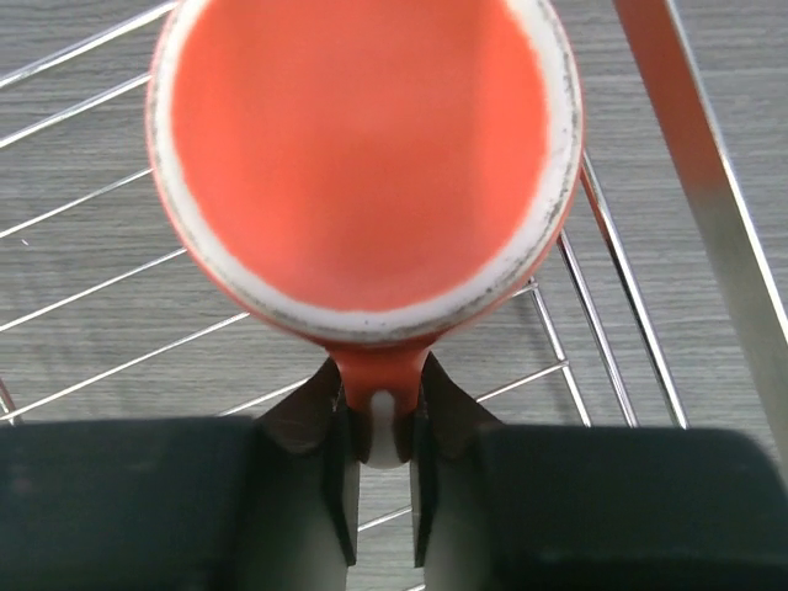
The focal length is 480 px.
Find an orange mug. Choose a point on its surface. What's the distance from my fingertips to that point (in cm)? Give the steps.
Where the fingertips would meet: pixel (386, 353), depth ≈ 14.9 cm
Orange mug: pixel (365, 160), depth ≈ 6.9 cm
Ahead = object depth - fingertip depth = 6.9 - 14.9 = -8.0 cm
Right of the fingertips ≈ -0.2 cm
Down from the fingertips ≈ -3.7 cm
Distance = √(ahead² + right² + down²) = √((-8.0)² + (-0.2)² + (-3.7)²) = 8.8 cm
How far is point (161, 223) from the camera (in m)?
0.197
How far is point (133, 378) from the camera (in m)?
0.204
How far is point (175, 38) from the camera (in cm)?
7.1
